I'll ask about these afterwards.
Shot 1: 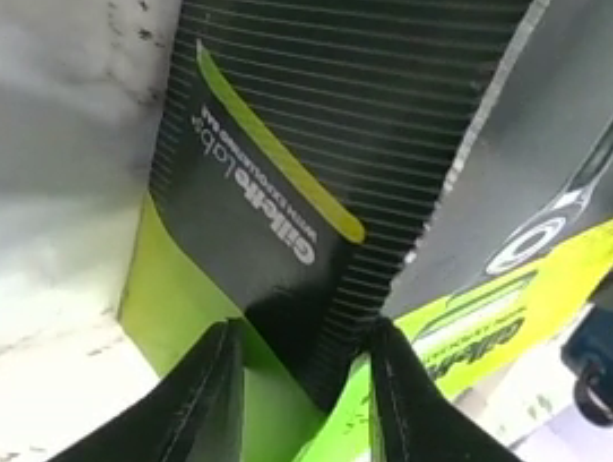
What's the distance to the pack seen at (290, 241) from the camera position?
approx. 5.0 in

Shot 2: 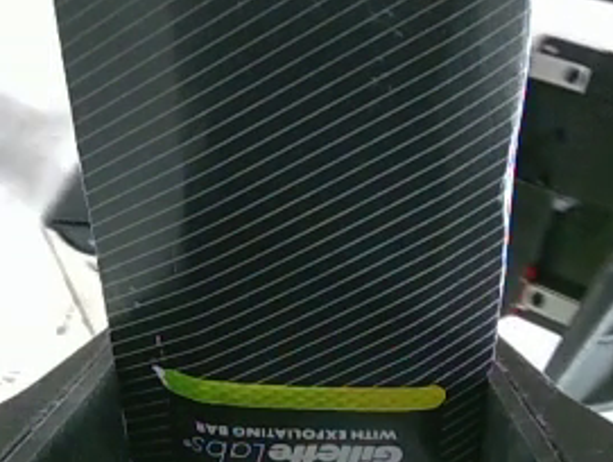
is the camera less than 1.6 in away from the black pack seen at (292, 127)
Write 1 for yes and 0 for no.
0

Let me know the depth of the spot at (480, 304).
approx. 4.3 in

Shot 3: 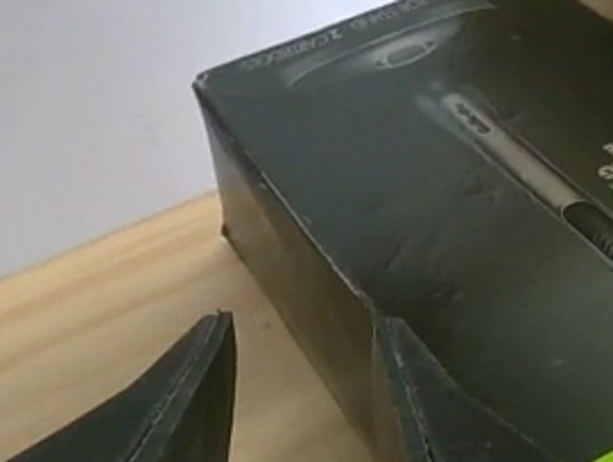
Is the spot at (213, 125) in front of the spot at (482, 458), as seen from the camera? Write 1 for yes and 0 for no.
0

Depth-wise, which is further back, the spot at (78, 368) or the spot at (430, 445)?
the spot at (78, 368)

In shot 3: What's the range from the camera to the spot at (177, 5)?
approx. 13.6 in

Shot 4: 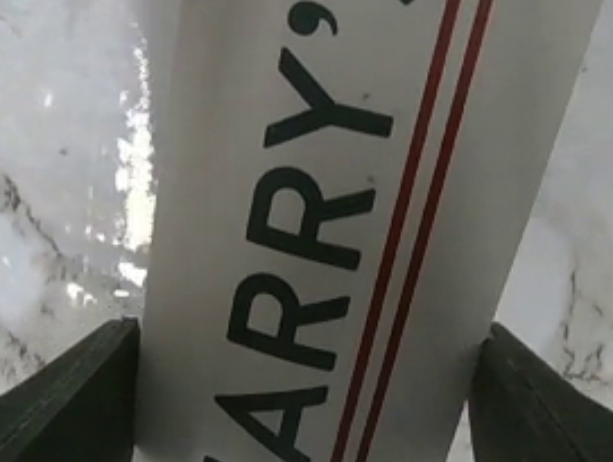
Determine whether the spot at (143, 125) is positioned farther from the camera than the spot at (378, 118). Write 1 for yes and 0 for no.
1

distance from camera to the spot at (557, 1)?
approx. 4.2 in

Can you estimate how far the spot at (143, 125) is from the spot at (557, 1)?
approx. 3.4 in

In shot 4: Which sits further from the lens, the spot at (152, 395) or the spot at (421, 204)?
the spot at (152, 395)

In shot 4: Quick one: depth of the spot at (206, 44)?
approx. 4.4 in

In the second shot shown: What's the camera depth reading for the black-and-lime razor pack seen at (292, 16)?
approx. 3.6 in

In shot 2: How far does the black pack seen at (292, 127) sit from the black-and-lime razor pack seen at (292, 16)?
approx. 0.5 in

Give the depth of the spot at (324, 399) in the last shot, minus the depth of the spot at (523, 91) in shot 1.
1.0 in

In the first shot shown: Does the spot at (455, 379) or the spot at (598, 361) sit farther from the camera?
the spot at (598, 361)

